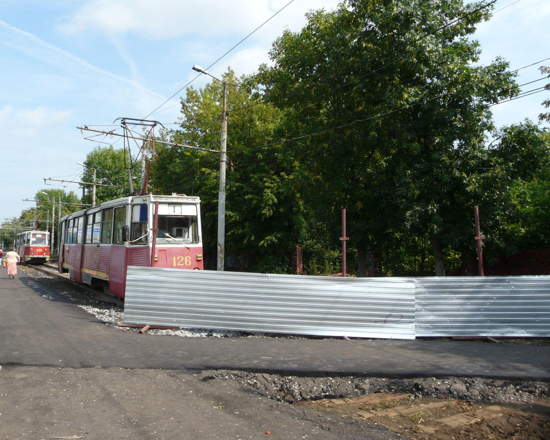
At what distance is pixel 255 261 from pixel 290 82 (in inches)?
505

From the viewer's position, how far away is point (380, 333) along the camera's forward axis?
28.8 feet

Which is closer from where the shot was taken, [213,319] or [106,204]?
[213,319]

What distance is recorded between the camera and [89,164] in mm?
61281

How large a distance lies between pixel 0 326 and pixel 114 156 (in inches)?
2288

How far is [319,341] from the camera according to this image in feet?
28.0

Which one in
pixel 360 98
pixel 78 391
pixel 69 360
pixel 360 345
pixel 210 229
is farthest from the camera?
pixel 210 229

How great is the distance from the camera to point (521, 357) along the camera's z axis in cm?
726

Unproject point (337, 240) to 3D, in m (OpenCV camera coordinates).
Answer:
(2.61, 0.85, 19.36)

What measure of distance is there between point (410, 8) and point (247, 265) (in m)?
18.9

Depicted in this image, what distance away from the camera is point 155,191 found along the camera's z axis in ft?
128

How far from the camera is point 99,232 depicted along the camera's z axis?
15.2 m

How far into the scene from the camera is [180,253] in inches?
488

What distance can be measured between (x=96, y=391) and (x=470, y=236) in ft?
40.6

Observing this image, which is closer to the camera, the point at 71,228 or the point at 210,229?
the point at 71,228

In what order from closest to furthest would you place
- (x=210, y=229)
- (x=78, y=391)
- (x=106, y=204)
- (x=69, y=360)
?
(x=78, y=391)
(x=69, y=360)
(x=106, y=204)
(x=210, y=229)

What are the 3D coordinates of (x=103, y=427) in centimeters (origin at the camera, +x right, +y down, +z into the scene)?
(-158, 192, 426)

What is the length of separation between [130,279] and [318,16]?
14939 mm

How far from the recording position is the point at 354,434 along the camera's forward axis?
13.9 feet

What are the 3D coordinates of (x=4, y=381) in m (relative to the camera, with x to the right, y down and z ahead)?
(-3.34, 1.98, 5.67)

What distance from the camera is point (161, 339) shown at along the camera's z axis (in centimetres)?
845

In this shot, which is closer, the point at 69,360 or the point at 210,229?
the point at 69,360

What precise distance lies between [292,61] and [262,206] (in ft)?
28.4
